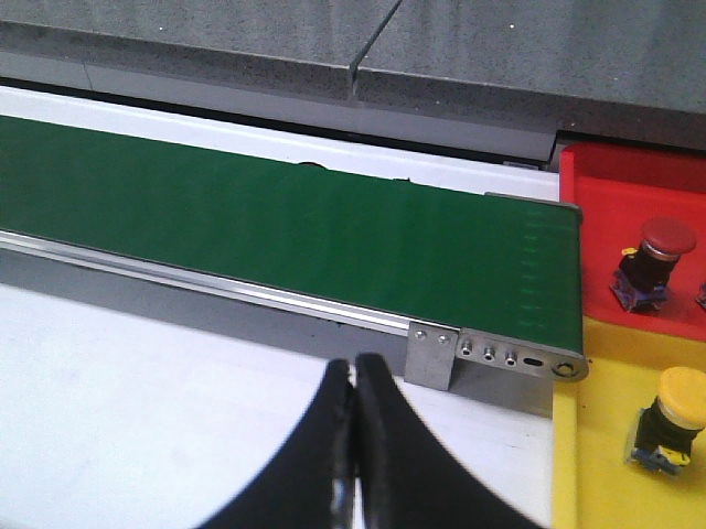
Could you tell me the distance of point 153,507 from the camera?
343 mm

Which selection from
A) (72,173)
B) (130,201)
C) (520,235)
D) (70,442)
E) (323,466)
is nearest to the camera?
(323,466)

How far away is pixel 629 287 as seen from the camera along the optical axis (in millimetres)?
443

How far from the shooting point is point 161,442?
1.229ft

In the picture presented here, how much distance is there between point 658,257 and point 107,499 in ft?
1.371

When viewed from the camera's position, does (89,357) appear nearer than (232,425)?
No

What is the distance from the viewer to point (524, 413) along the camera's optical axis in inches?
15.28

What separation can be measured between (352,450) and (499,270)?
0.328 metres

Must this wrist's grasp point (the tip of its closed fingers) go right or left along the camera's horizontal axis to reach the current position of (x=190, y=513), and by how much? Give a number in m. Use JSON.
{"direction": "left", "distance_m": 0.102}

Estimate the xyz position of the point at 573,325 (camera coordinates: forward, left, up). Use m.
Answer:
(0.357, -0.146, -0.048)

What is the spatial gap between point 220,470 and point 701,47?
661 mm

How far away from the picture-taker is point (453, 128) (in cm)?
60.7

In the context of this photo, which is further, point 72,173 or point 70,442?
point 72,173

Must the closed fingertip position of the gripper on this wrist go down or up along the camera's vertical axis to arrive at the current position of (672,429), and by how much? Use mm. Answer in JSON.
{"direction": "down", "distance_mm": 72}

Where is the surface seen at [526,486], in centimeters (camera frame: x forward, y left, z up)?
(35.1, -11.3, -15.0)

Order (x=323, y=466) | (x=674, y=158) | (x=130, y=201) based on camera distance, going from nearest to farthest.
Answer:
(x=323, y=466), (x=130, y=201), (x=674, y=158)

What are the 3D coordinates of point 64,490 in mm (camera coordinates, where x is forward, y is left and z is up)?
(351, 183, -153)

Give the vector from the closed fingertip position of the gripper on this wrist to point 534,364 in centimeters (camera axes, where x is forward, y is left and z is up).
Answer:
(23.4, -11.6, -4.0)

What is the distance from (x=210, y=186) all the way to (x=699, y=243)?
453 mm

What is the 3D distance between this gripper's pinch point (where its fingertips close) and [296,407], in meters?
0.291

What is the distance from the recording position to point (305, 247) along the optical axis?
414mm

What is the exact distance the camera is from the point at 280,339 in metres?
0.438

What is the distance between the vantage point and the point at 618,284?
45.9 centimetres

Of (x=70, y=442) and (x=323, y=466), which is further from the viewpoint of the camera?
(x=70, y=442)

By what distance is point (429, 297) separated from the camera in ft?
1.237

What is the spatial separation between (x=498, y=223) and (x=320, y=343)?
17.1 centimetres

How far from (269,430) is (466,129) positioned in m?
0.389
